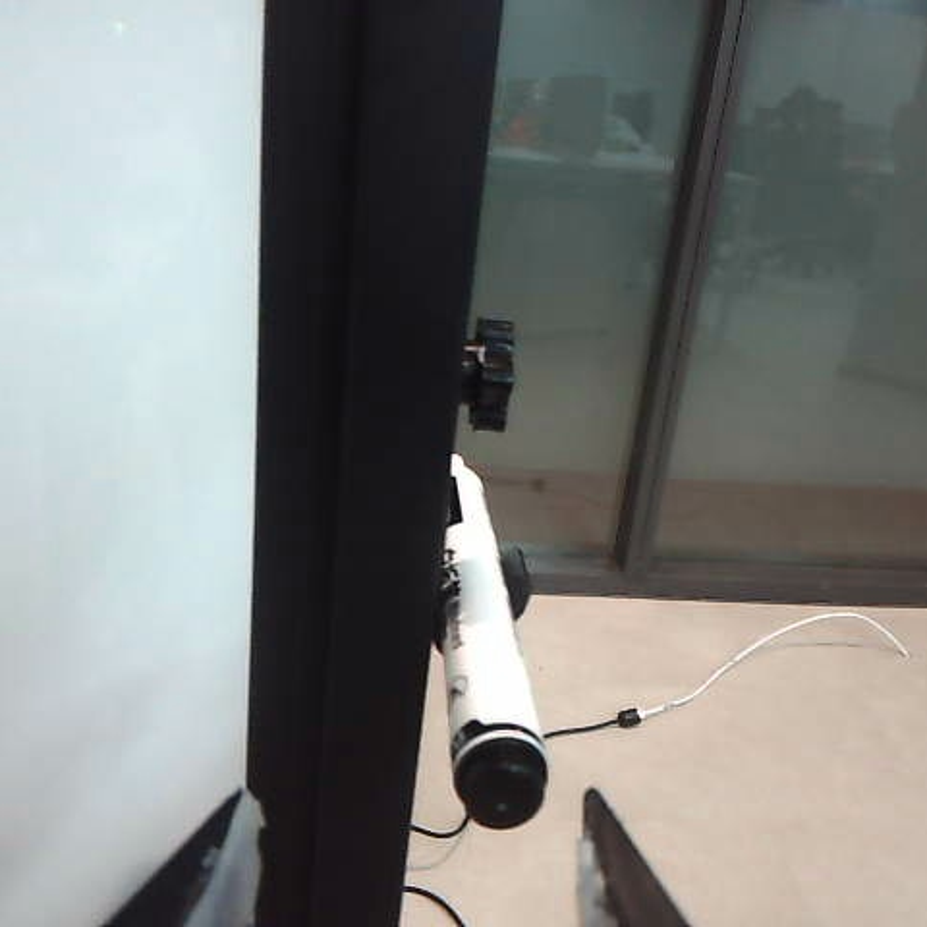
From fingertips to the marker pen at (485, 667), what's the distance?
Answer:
The fingertips are 5.8 cm from the marker pen at (485, 667).
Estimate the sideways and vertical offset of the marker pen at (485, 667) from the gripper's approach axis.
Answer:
The in-plane displacement from the gripper axis to the marker pen at (485, 667) amounts to 0.5 cm to the right and 2.9 cm down.
